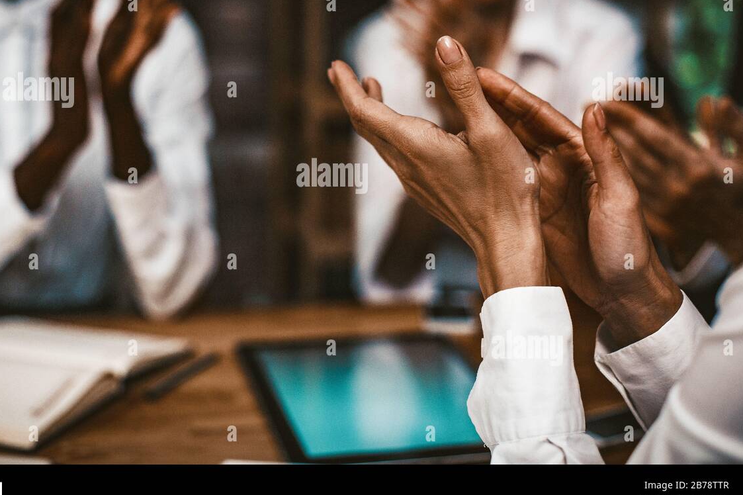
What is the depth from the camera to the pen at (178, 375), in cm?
84.5
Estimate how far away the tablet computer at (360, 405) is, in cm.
76.3
